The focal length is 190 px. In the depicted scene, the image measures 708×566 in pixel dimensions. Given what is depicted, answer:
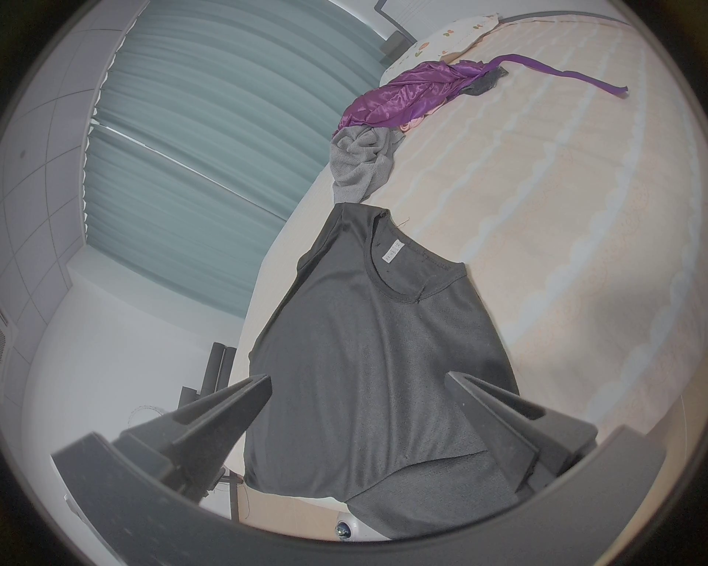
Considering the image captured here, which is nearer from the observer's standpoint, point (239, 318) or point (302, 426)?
point (302, 426)

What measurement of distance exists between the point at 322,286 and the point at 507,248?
0.297 meters

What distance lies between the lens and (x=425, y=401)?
13.2 centimetres

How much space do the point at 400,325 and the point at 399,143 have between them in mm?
408

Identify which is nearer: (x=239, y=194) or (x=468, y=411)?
(x=468, y=411)

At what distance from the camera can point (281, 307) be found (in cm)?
50.2

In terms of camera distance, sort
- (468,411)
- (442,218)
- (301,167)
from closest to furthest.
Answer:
(468,411), (442,218), (301,167)

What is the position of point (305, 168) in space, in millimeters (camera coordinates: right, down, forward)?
(-390, -929, 1386)

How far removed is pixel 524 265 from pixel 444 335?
0.085 meters

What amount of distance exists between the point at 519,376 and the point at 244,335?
1085 millimetres

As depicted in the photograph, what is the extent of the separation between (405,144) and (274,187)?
1.442 m

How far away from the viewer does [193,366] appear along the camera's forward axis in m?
1.747

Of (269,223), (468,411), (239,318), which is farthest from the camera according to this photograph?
(239,318)

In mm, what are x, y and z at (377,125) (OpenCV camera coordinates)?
(54, -358, 358)

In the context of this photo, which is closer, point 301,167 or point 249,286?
point 301,167

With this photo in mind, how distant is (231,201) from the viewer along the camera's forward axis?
1439 mm

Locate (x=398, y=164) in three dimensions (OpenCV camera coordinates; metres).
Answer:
(0.087, -0.233, 0.336)

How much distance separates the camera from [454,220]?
184 mm

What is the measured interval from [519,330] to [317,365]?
25.3cm

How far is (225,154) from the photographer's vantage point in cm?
116.4

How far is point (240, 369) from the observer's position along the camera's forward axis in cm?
69.7

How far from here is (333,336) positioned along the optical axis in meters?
0.269

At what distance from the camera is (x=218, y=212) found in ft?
4.852
